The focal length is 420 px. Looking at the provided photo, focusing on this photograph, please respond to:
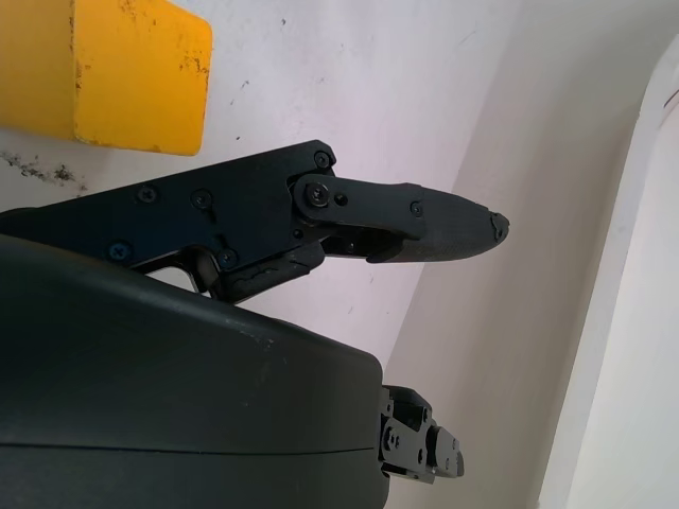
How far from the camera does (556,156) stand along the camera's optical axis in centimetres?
83.7

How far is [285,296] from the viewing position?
329 mm

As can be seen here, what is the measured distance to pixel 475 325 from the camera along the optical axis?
71.2 cm

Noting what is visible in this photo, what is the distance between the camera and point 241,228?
83 mm

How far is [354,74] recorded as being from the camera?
0.33 m

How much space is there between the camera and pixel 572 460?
0.55 m

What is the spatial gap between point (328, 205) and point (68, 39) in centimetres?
8.4

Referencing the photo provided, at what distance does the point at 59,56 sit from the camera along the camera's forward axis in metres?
0.11

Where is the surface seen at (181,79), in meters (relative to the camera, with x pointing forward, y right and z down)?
(0.139, -0.056, -0.059)

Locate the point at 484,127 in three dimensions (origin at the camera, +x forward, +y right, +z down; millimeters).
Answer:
(774, 253, -238)

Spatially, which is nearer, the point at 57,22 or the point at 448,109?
the point at 57,22

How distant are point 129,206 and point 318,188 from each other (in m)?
0.04

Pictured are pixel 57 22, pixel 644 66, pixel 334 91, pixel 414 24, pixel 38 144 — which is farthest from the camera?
pixel 644 66

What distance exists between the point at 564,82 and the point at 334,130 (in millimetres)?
803

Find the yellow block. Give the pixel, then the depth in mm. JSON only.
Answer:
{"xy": [101, 70], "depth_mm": 115}

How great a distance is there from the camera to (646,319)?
69.0 centimetres

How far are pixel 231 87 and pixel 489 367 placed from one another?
617mm

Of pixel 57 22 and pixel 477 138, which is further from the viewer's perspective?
pixel 477 138
